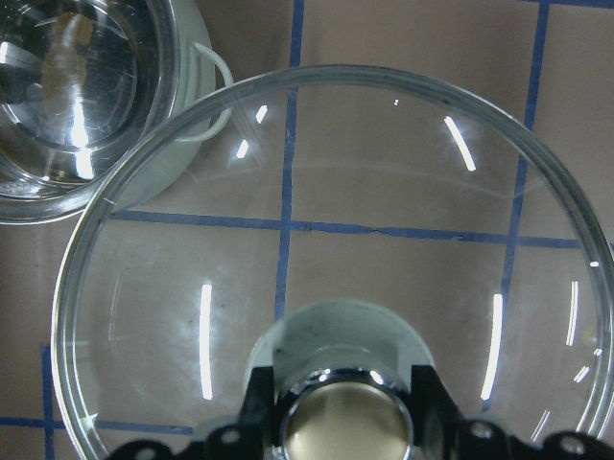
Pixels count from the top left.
> Estimate the distance between the camera and the point at <413, 257>. I need it in cm.
around 46.6 centimetres
> In terms of distance from the camera, does the point at <289, 376> exceed the point at <367, 247>? (yes/no)
no
> Which is nearer to us in this shot, the point at <488, 39> or the point at <16, 221>?
the point at <16, 221>
> Depth reading at the point at <186, 209> (cm)?
around 45.7 centimetres
> What's the distance to the point at <287, 197> from the camera position (cm)?
around 45.5 centimetres
> What's the straight distance from the point at <367, 247> over to the point at <186, 209> (cm)?
around 19.1 centimetres
